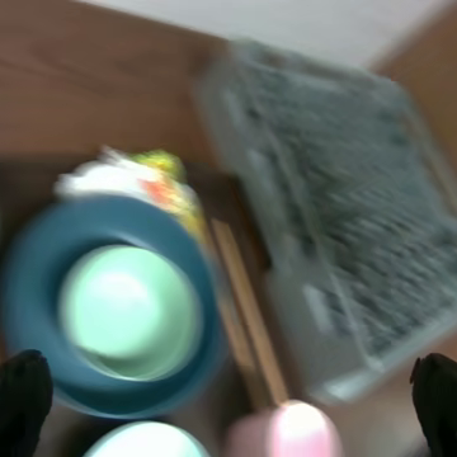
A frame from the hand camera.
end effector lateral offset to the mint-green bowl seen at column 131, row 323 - left by 0.098 meters
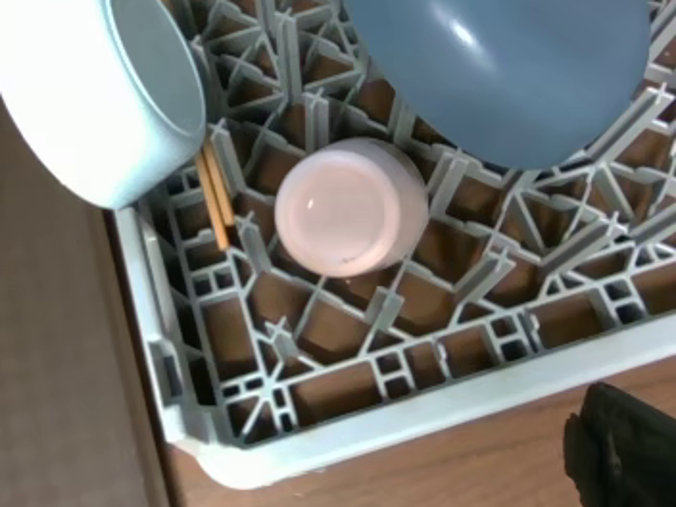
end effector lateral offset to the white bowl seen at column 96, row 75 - left by 0.065 meters
